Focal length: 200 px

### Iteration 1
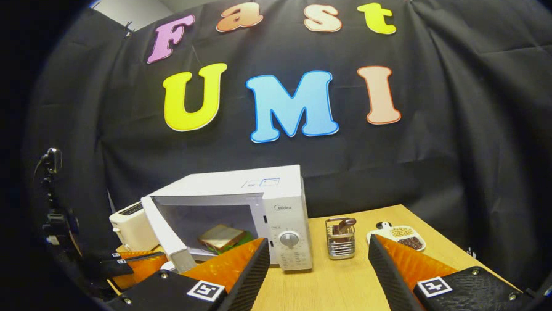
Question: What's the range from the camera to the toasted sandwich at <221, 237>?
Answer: 50.3 cm

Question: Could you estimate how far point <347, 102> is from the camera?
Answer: 72.6 cm

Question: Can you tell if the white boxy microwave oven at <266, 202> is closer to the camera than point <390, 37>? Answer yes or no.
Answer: yes


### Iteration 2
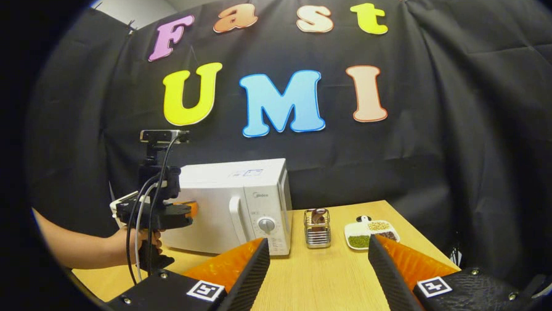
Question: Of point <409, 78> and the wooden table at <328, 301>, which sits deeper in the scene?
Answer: point <409, 78>

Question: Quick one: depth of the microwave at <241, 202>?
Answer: 44.2 cm

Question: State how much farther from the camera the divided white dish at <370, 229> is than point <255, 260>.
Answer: 39.5 cm

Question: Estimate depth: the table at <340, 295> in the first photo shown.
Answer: 29.4 cm

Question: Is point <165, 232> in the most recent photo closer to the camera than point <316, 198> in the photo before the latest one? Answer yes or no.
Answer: yes

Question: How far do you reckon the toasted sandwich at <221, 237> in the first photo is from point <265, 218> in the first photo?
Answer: 20.8 cm

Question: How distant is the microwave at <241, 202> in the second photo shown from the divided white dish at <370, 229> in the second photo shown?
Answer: 38.8 cm

